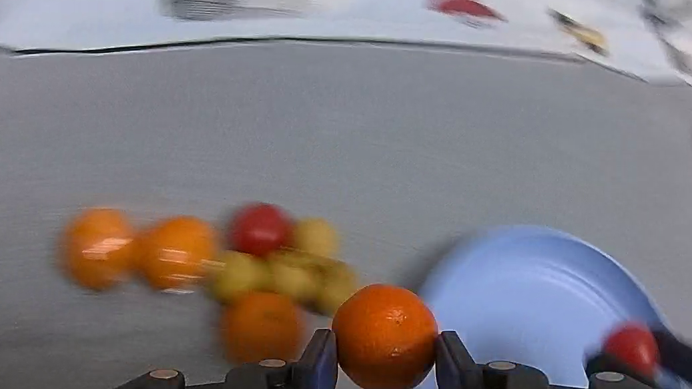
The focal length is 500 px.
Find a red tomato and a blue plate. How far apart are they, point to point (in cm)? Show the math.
Red tomato: at (259, 229), depth ≈ 24.9 cm
Blue plate: at (534, 295), depth ≈ 29.9 cm
Difference across the image ≈ 16.2 cm
Depth difference = 29.9 − 24.9 = 5.0 cm
Total distance = √(difference across the image² + depth difference²) = √(16.2² + 5.0²) = 17.0 cm
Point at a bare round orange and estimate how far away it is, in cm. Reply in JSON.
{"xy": [386, 329], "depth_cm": 14.4}
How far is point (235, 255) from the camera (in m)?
0.24
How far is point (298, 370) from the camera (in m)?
0.11
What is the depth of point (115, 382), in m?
0.20
